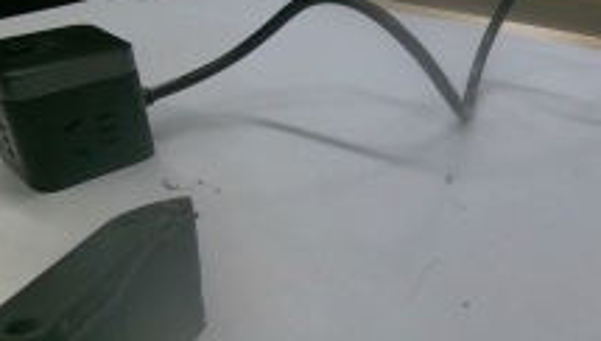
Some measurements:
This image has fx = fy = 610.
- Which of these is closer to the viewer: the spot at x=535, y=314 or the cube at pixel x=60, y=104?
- the spot at x=535, y=314
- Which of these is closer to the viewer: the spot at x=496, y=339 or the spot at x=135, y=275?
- the spot at x=135, y=275
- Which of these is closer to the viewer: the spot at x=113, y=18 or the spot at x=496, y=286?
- the spot at x=496, y=286
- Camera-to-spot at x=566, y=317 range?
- roughly 7.6 inches
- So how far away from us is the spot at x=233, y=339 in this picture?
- roughly 8.1 inches
